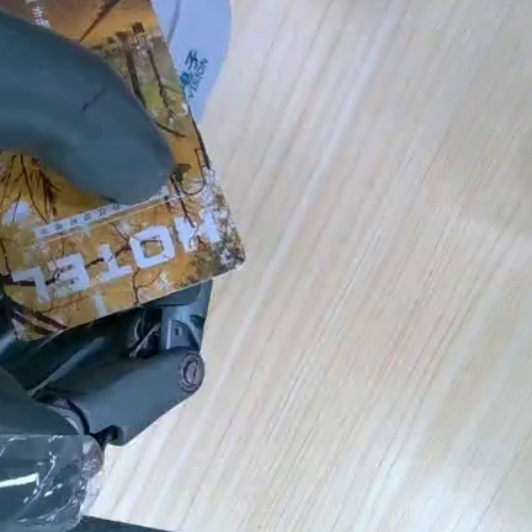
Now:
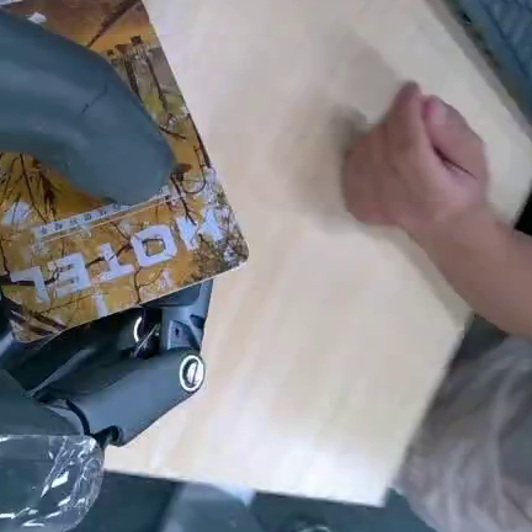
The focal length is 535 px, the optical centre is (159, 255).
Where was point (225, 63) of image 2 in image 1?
[469, 51]
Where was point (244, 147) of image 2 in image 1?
[485, 157]
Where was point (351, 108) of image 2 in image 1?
out of view
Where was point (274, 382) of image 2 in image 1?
[504, 454]
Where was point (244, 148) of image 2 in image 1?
[485, 159]
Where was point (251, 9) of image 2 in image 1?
out of view
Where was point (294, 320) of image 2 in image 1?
out of view
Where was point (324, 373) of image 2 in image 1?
out of view
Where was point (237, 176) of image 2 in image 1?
[474, 195]
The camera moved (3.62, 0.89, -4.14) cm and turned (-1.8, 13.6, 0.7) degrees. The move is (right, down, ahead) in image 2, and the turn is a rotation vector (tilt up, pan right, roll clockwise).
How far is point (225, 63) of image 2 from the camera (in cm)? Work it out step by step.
Match in image 1: (469, 51)
Lens distortion: small
Without the rotation = (469, 51) rotated by (1.8, -13.6, -0.7) degrees = (318, 50)
Parallax in x = 318 - 225 = 93 px
Pixels from centre = 318 - 159 = 159 px
Depth = (focal length · move right - pixels from centre · move ahead) / parallax = (535 · 3.62 - 159 · (-4.14)) / 93 = (1936.7 - (-658.26)) / 93 = 2594.96 / 93 = 27.9 cm
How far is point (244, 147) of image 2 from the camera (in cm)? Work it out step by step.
Match in image 1: (485, 157)
Lens distortion: small
Without the rotation = (485, 157) rotated by (1.8, -13.6, -0.7) degrees = (331, 148)
Parallax in x = 331 - 244 = 87 px
Pixels from centre = 331 - 159 = 172 px
Depth = (focal length · move right - pixels from centre · move ahead) / parallax = (535 · 3.62 - 172 · (-4.14)) / 87 = (1936.7 - (-712.08)) / 87 = 2648.78 / 87 = 30.4 cm
